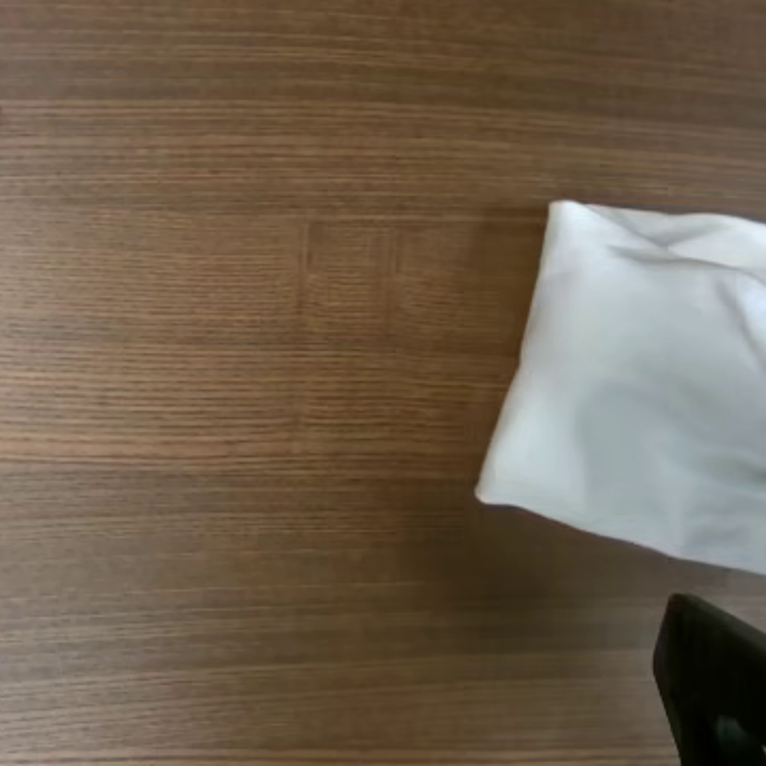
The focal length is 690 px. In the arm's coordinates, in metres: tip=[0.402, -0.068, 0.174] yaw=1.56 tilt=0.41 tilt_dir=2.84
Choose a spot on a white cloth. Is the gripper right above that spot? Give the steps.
White cloth: pixel (756, 418)
Spot straight below the gripper: (270, 440)
Error right in the image: about 0.204 m
Error up in the image: about 0.008 m
Image right, in the arm's axes = (cos(yaw), sin(yaw)) = (cos(1.56), sin(1.56)) = (0.011, 1.000)
Image up, in the arm's axes = (-sin(yaw), cos(yaw)) = (-1.000, 0.011)
Move = error right * image right + error up * image up = 0.204 * (0.011, 1.000) + 0.008 * (-1.000, 0.011) = (-0.006, 0.204) m
Goal = tip + move = (0.402, -0.068) + (-0.006, 0.204) = (0.396, 0.136) m
Length of the move = sqrt((-0.006)^2 + 0.204^2) = 0.204 m
Lined up (within 0.02 m)? 0.204 >= 0.02, so no
